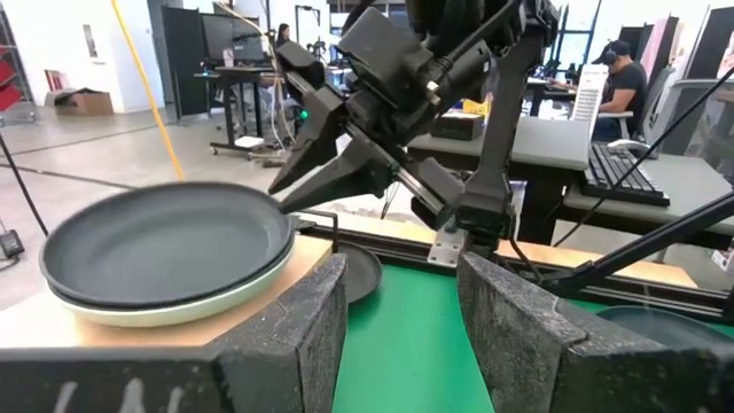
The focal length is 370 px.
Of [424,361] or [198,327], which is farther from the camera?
[424,361]

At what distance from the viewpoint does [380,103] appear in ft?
0.856

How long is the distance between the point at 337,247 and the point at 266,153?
141.51 inches

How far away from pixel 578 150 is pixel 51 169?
448.0cm

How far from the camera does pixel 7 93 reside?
4945mm

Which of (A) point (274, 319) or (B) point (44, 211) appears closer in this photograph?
(A) point (274, 319)

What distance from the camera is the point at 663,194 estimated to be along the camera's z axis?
0.727m

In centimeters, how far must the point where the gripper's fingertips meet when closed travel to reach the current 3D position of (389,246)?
57.5

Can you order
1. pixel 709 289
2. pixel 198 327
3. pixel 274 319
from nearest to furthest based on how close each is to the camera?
pixel 274 319 → pixel 198 327 → pixel 709 289

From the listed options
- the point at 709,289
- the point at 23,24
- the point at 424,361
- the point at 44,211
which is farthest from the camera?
the point at 23,24

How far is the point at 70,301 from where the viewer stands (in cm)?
25.9

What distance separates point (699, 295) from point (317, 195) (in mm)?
625

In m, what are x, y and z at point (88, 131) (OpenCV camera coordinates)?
(-3.761, -1.044, 4.907)

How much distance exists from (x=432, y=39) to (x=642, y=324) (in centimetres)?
47.9

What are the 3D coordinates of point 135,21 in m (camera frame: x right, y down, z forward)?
(-3.495, -2.810, 5.475)

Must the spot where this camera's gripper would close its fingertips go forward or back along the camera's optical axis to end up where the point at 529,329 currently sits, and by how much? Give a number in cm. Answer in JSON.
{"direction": "back", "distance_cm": 4.3}

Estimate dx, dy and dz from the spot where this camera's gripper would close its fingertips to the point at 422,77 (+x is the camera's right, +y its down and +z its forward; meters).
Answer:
(0.023, -0.103, 0.125)

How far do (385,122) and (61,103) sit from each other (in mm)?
7197

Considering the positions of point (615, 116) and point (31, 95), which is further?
point (31, 95)

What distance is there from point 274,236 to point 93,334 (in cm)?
15.1

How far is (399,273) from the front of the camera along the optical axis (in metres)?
0.619

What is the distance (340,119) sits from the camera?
27.7 centimetres

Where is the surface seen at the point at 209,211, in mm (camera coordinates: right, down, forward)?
(-162, 2, 374)

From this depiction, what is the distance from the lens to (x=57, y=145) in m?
4.280

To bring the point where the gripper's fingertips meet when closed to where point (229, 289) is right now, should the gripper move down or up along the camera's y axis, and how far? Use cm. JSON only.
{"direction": "down", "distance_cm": 4.0}

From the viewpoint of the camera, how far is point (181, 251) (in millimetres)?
335

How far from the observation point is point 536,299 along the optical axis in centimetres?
7.3
